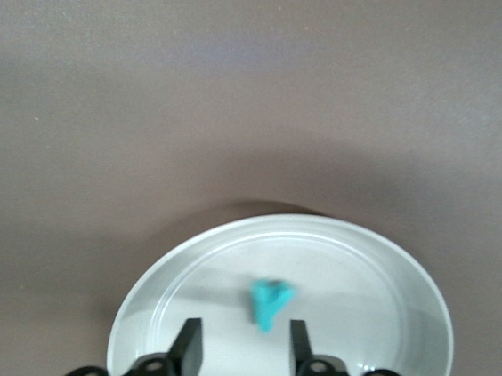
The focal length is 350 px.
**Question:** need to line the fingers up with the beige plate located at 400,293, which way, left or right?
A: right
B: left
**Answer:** A: right

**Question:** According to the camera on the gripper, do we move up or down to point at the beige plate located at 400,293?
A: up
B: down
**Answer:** A: up

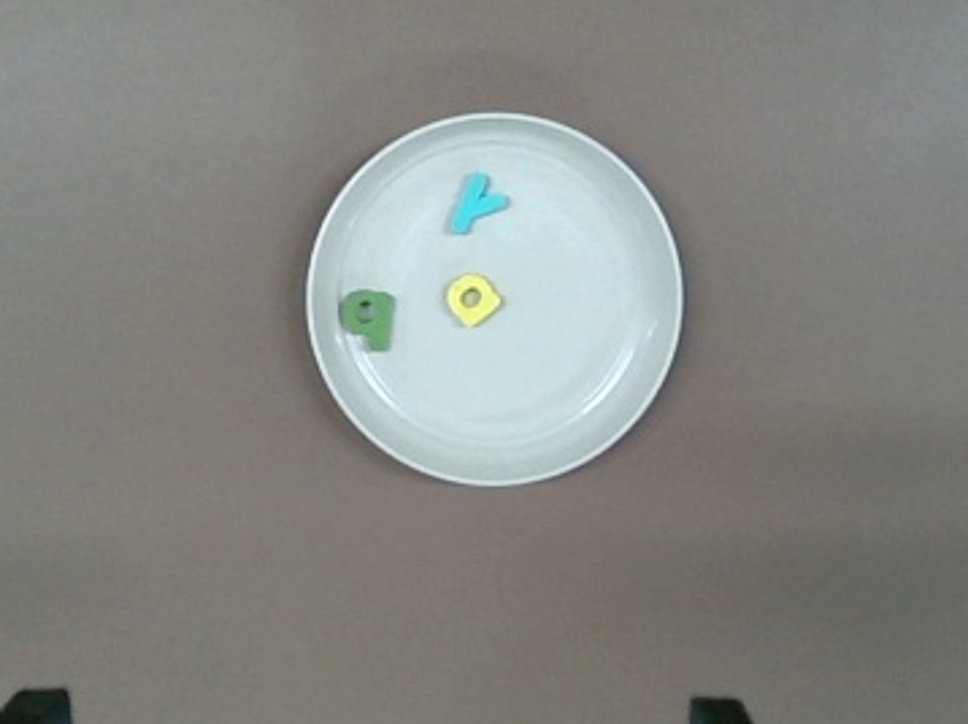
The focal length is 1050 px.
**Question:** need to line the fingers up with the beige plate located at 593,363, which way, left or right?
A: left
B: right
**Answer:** B: right

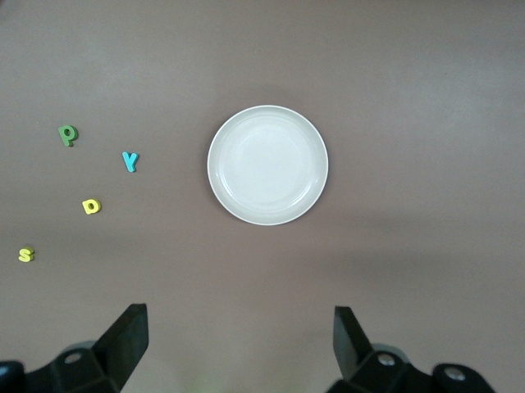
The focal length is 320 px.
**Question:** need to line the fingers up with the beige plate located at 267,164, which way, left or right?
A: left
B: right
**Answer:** B: right

